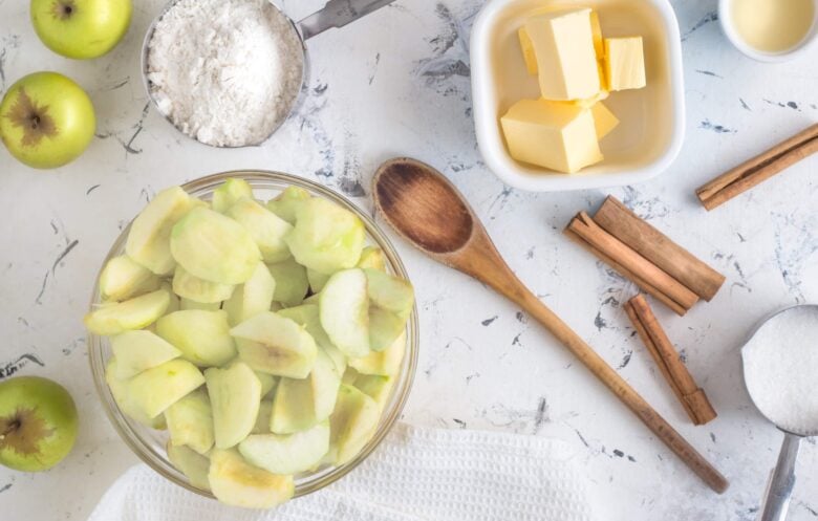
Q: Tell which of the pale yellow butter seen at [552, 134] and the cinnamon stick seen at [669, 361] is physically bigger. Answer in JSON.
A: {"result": "cinnamon stick"}
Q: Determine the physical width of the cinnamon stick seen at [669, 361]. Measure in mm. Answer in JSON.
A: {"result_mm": 15}
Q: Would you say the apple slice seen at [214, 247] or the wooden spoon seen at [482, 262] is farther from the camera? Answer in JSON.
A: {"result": "wooden spoon"}
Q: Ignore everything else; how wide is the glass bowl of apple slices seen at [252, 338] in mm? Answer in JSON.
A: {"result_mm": 190}
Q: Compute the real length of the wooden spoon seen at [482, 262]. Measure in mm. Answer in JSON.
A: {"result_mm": 318}
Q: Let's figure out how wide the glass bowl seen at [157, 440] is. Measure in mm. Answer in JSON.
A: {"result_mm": 210}
